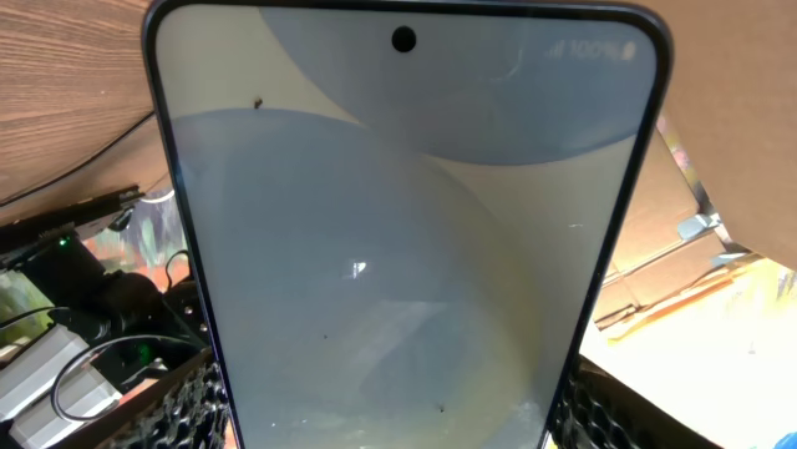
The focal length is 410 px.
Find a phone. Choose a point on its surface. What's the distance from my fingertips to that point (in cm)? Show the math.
Where the fingertips would meet: at (395, 368), depth: about 9.5 cm
Phone: at (405, 137), depth: about 6.4 cm
Ahead = object depth - fingertip depth = 6.4 - 9.5 = -3.1 cm
Right of the fingertips: about 0.2 cm
Down from the fingertips: about -4.7 cm
Total distance = sqrt(ahead^2 + right^2 + down^2) = sqrt((-3.1)^2 + 0.2^2 + (-4.7)^2) = 5.6 cm
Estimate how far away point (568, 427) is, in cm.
8.7
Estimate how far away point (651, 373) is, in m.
1.046
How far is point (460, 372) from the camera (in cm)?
8.5
